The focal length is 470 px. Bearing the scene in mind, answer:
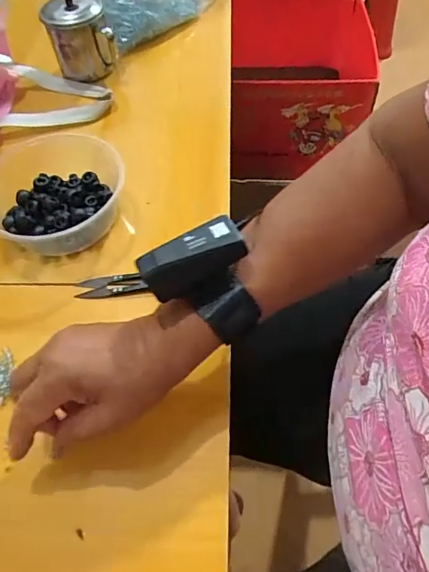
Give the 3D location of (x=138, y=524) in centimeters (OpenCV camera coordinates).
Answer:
(-5.4, 16.9, 34.5)

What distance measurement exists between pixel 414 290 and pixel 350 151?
0.415ft

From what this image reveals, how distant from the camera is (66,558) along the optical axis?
0.336m

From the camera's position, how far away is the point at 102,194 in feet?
1.594

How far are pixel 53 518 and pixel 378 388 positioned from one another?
248mm

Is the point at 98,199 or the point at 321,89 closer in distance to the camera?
the point at 98,199

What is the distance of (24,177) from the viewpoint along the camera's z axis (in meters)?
0.490

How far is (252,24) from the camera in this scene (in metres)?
1.061

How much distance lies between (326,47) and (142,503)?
1161 millimetres

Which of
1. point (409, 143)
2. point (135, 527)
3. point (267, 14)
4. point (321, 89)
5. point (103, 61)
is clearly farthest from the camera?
point (267, 14)

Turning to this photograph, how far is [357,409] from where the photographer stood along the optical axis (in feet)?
1.059

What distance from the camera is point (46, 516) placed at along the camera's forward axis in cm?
35.0

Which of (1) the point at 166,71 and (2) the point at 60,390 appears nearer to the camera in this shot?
(2) the point at 60,390

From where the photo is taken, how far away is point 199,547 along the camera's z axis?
336 millimetres

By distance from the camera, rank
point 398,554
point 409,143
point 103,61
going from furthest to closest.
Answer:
point 103,61 > point 409,143 > point 398,554

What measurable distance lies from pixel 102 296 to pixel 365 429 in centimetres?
25.7

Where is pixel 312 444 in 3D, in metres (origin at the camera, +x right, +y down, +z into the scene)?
(0.096, 0.154, 0.471)

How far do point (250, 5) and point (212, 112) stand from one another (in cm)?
45.3

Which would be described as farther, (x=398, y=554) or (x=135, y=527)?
(x=135, y=527)

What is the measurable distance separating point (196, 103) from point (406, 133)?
511 mm

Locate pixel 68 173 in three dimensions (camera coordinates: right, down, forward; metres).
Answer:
(-0.162, -0.126, 0.510)

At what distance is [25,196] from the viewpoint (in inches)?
18.95

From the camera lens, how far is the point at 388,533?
28.0 centimetres
